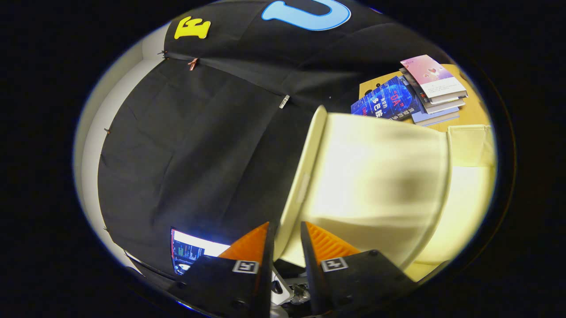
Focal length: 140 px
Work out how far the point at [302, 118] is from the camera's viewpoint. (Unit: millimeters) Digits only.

848

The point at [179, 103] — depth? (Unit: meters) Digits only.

0.542

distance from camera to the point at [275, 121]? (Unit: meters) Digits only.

0.774

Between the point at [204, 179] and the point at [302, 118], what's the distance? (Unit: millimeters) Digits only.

682

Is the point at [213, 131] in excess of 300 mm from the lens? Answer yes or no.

yes

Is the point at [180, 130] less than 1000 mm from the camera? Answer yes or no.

yes

